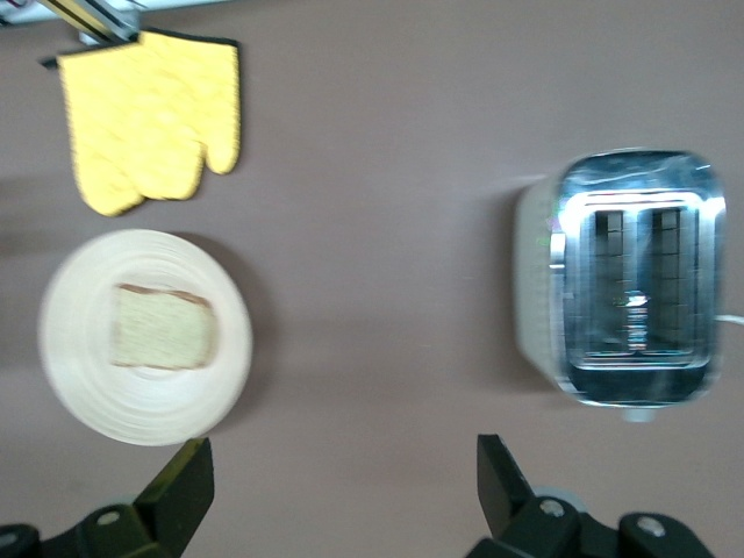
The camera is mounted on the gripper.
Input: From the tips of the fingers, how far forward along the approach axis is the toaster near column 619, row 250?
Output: The toaster near column 619, row 250: 28.1 cm.
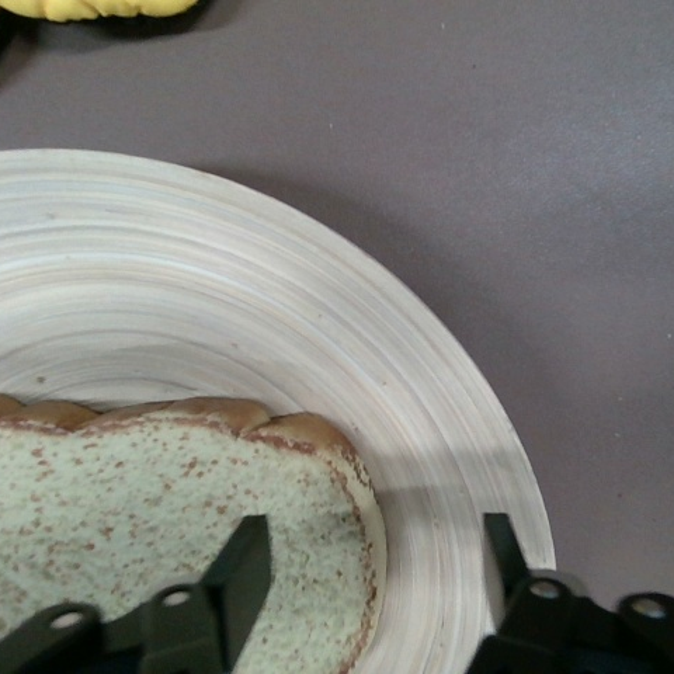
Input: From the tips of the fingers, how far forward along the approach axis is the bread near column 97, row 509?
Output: The bread near column 97, row 509: 1.7 cm.
